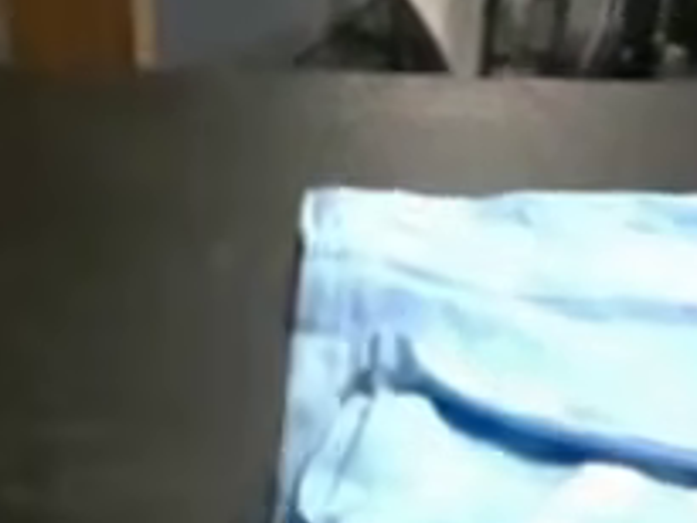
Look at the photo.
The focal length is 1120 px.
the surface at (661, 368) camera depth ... 33.1 cm.
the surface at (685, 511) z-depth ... 26.5 cm.
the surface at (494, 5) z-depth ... 330.4 cm.
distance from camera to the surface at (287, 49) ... 371.4 cm.
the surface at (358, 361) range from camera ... 32.4 cm.
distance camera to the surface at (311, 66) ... 352.5 cm.
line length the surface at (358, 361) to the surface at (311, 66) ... 326.6 cm.
